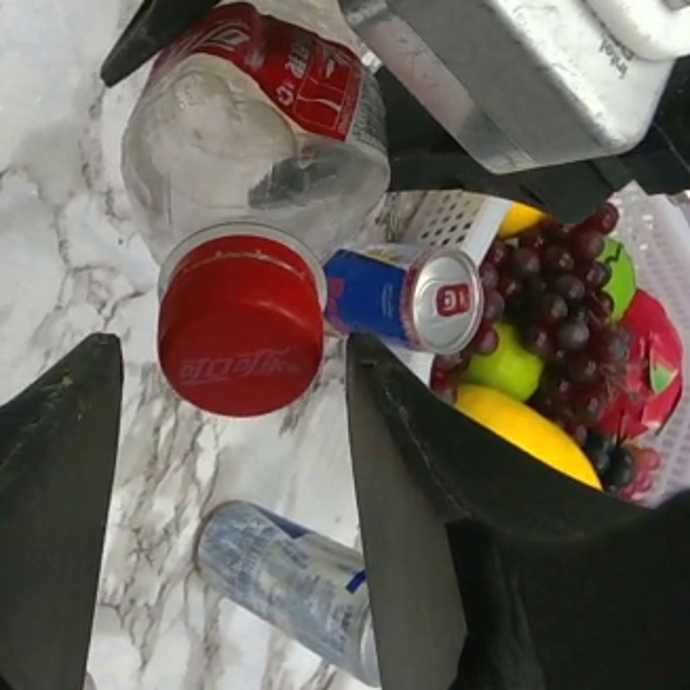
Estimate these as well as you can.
Q1. If this photo were printed on thin paper and held up to a light, would the red cap at pixel (239,326) look to the right or left of the yellow fruit at pixel (515,420) when seen from the back?
A1. Right

Q2. Is this statement true or false: the yellow fruit at pixel (515,420) is not to the left of the red cap at pixel (239,326)?
A2. True

Q3. With fake shallow focus locked on the nearest part of the scene, which of the yellow fruit at pixel (515,420) or the red cap at pixel (239,326) would look crisper?
A3. The red cap

Q4. Which would be the incorrect pick if the instruction was 'take the one on the right in this view', the blue energy-drink can at pixel (408,294) or the silver-blue soda can at pixel (304,583)?
A4. The silver-blue soda can

